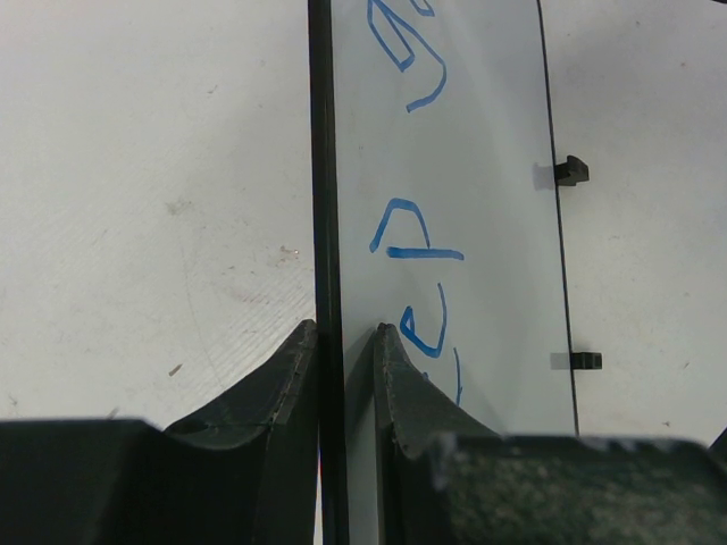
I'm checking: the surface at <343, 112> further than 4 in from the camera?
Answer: Yes
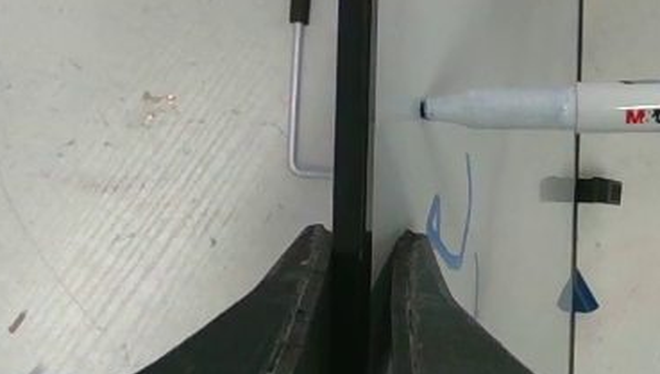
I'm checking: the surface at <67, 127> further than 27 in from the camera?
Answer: No
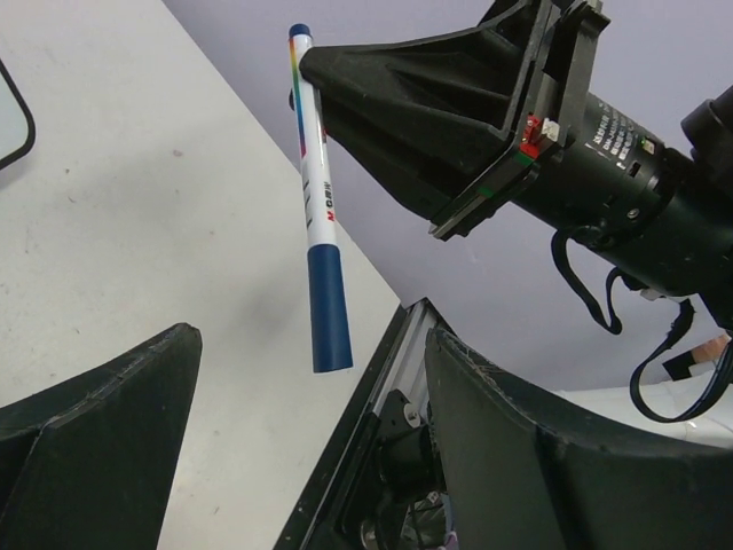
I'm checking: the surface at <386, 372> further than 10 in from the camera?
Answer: Yes
